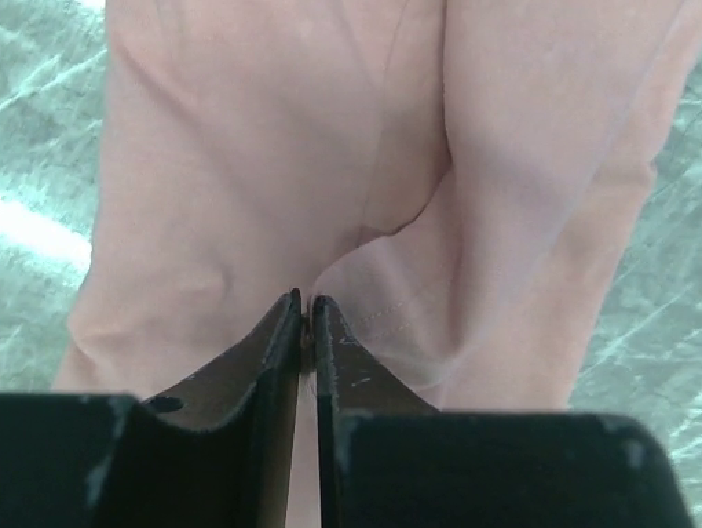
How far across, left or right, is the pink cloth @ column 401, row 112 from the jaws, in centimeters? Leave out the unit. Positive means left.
-3
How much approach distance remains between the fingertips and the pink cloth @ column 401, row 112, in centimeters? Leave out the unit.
7
